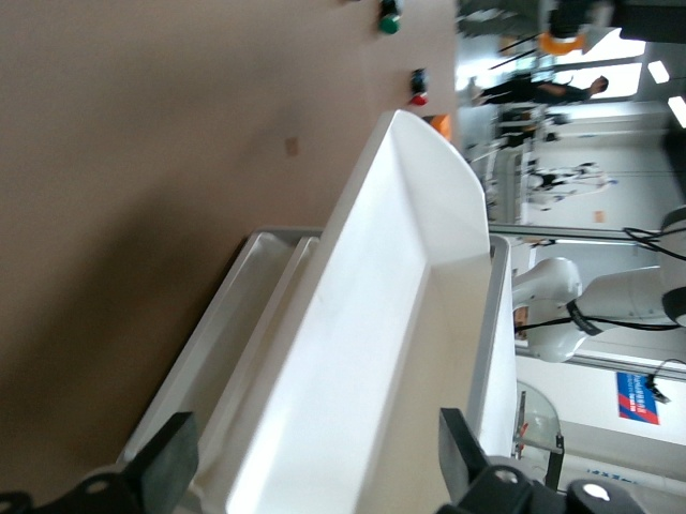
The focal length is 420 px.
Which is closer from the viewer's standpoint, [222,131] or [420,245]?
[420,245]

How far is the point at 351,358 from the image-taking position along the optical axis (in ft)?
0.863

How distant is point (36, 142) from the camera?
0.282 m

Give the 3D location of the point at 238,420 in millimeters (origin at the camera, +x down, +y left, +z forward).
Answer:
(74, 50, 192)

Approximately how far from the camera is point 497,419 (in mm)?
350

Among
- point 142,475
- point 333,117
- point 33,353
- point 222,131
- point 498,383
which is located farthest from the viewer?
point 333,117

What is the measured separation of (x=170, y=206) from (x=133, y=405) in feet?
0.596

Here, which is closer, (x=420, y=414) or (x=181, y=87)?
(x=420, y=414)

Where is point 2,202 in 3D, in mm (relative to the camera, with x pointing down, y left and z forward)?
(-38, 222, 266)

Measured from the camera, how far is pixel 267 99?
0.502 m

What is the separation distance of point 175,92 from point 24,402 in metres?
0.279

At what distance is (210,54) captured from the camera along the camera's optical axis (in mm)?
417

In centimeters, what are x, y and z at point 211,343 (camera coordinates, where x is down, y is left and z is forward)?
(8.1, 13.4, 41.4)

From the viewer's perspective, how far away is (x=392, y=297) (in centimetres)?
31.8

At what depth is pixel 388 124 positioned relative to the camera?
28.4cm

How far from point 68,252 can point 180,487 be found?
0.796ft

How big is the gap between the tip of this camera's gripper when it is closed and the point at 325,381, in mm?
73

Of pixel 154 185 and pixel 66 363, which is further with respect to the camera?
pixel 154 185

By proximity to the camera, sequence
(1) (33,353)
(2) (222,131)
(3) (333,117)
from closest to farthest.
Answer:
(1) (33,353) → (2) (222,131) → (3) (333,117)

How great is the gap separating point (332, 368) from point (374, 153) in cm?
13.8

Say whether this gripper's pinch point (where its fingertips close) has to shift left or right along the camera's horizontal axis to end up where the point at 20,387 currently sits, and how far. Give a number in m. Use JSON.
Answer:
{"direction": "left", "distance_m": 0.213}

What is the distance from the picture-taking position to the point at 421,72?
0.960 meters

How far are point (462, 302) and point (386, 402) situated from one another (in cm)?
14.5

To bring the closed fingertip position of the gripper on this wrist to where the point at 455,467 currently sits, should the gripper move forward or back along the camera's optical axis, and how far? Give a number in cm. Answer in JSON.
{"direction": "back", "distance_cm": 3.8}

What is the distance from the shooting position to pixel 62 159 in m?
0.298

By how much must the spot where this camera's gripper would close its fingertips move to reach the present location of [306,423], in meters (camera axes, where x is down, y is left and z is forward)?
(0.025, 0.011, 0.058)

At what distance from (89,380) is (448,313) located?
33.1 cm
